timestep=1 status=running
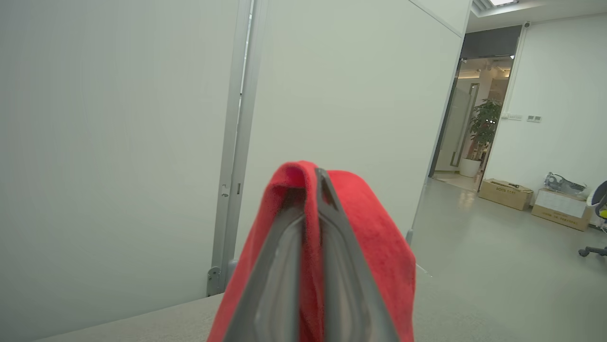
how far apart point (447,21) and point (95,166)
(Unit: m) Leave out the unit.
1.006

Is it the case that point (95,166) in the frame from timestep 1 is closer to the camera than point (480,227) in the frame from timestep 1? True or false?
true

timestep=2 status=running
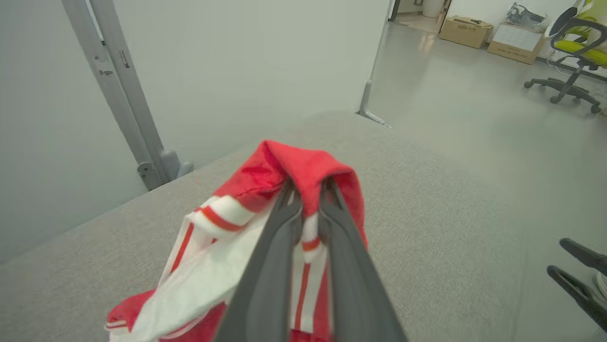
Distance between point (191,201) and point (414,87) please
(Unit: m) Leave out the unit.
1.875

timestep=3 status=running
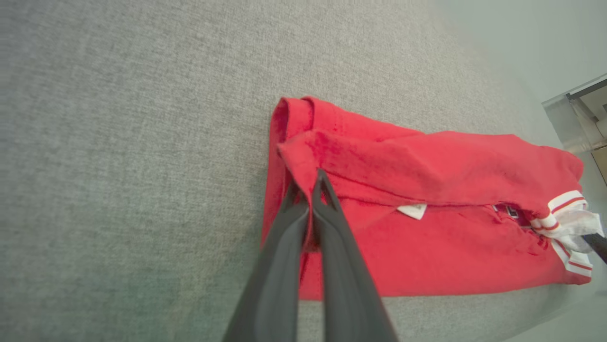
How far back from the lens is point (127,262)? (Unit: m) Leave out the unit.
0.084

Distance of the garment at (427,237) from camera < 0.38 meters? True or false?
true

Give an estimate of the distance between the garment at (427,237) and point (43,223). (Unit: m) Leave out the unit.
0.199

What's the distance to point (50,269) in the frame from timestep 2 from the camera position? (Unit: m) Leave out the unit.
0.228

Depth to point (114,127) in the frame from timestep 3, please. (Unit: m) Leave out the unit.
0.090

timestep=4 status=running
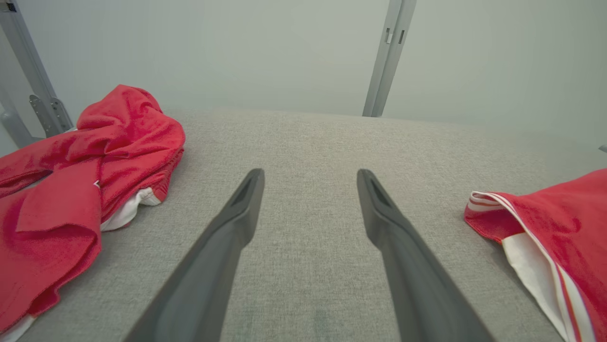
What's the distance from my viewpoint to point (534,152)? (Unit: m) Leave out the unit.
0.351

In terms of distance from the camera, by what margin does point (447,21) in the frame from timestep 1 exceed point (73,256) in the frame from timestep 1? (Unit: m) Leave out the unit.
0.285

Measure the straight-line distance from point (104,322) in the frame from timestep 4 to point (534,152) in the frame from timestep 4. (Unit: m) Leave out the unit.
0.547

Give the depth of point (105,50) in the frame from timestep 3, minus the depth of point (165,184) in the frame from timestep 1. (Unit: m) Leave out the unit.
-0.376

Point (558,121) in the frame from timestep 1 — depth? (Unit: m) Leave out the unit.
2.364

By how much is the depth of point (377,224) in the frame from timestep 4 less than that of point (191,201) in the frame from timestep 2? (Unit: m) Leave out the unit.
0.226

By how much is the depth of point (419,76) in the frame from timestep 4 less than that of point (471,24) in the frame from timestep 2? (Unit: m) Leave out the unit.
1.878

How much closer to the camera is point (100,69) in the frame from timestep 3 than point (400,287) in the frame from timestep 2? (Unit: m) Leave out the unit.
0.170

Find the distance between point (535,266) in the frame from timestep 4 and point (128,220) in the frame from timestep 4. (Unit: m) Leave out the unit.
0.328

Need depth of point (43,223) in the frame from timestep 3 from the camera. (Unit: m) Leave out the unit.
0.074

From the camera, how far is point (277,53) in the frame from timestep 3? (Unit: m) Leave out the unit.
0.136

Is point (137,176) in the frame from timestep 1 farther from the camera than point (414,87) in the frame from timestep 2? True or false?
false

